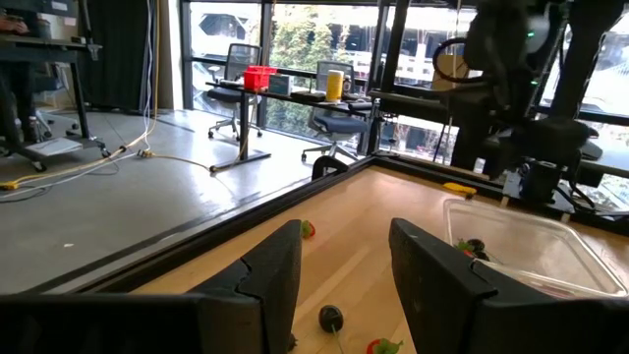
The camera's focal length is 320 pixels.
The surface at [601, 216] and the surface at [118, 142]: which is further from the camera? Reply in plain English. That would be the surface at [118, 142].
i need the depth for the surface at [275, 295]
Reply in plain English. I'd estimate 0.07 m.
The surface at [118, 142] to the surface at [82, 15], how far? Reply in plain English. Approximately 1.13 m.
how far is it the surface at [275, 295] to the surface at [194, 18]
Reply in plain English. The distance is about 4.88 m.
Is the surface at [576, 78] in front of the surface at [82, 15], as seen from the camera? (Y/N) Y
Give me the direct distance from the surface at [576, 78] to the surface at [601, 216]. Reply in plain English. Straight line: 0.26 m.
